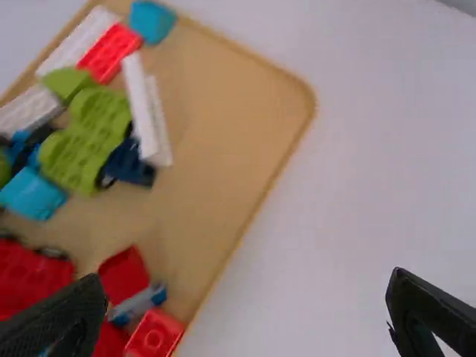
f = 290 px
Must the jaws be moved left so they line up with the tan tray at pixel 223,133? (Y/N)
Y.
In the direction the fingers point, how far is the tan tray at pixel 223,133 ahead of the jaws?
Approx. 207 mm.
